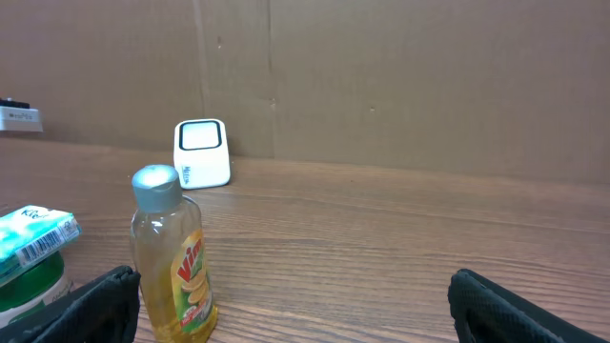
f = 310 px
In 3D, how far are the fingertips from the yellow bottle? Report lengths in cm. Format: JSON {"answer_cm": 16.8}
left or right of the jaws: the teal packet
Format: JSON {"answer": "left"}
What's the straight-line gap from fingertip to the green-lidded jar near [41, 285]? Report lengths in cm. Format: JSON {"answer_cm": 22.6}
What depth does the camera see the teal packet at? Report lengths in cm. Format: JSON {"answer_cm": 23.7}
